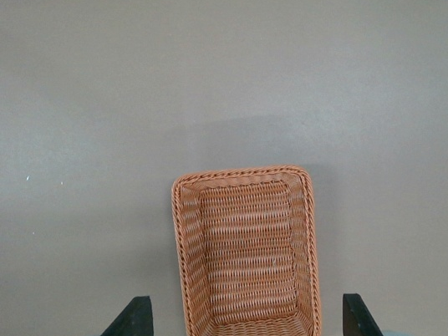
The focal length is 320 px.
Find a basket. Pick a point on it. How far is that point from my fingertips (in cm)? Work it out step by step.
Where the fingertips would meet: pixel (248, 300), depth ≈ 16.4 cm
Basket: pixel (244, 221), depth ≈ 61.4 cm
Ahead = object depth - fingertip depth = 61.4 - 16.4 = 45.0 cm
Right of the fingertips ≈ -3.7 cm
Down from the fingertips ≈ 1.3 cm
Straight-line distance = √(ahead² + right² + down²) = √(45.0² + (-3.7)² + 1.3²) = 45.2 cm
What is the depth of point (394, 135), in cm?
60.4
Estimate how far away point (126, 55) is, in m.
0.595
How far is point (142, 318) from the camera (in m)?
0.138
